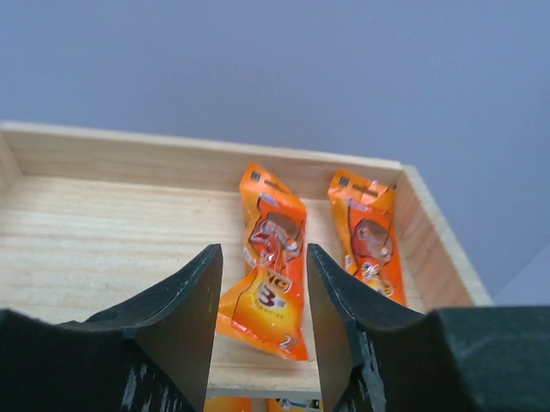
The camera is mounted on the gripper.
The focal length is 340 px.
How far away from the viewer does point 39,281 sit? -> 244 mm
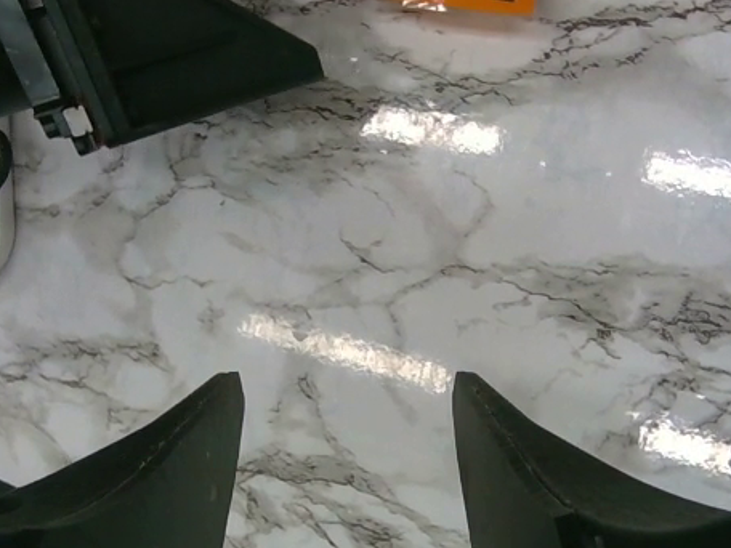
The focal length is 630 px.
How far away from the viewer does point 196,417 sit? -> 112 mm
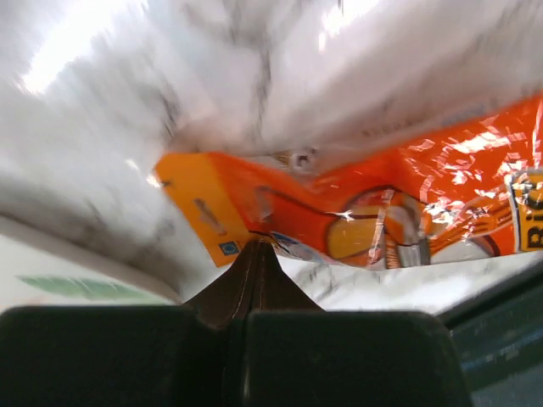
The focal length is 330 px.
How far away from the viewer does point 339,209 sit? -> 123 mm
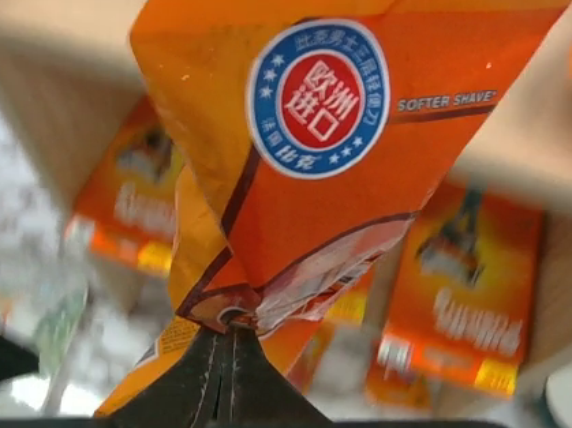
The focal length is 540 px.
How far away from the viewer does point 519,225 sit? -> 446 mm
